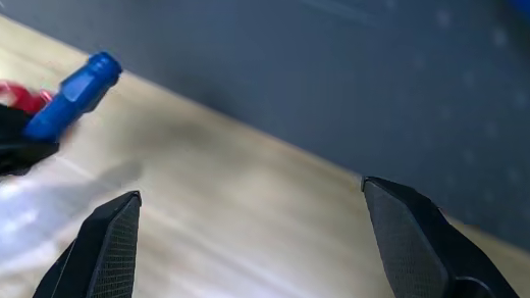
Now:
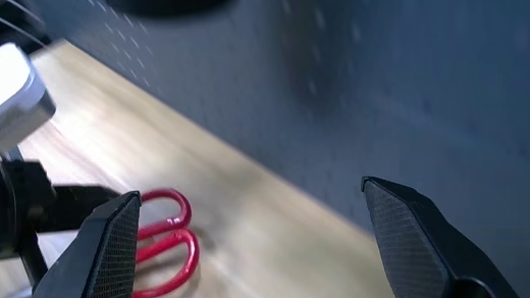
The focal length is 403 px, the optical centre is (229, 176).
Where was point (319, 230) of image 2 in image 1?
[164, 112]
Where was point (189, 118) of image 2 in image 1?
[24, 25]
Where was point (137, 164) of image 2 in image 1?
out of view
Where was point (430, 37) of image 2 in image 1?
out of view
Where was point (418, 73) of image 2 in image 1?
out of view
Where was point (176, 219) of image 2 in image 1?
hidden
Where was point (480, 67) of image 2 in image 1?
out of view
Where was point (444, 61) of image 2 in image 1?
out of view
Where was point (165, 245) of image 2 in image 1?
hidden
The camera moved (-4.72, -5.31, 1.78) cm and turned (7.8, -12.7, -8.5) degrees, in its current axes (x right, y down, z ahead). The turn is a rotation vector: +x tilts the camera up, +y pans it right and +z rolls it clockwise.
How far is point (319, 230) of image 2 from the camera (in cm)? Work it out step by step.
Match in image 1: (164, 112)
Lens distortion: small
Corrected for the turn = (164, 112) rotated by (-7.8, 12.7, 8.5) degrees = (260, 166)
Disparity in y = 166 - 230 = -64 px
Pixels from centre = 166 - 176 = -10 px
Depth = (focal length · move down - pixels from centre · move ahead) / disparity = (403 · (-5.31) - (-10) · 1.78) / (-64) = (-2139.93 - (-17.8)) / (-64) = -2122.13 / (-64) = 33.2 cm
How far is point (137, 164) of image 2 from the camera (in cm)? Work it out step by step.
Match in image 1: out of view, so can't triangulate
Depth by eye ≈ 39.0 cm
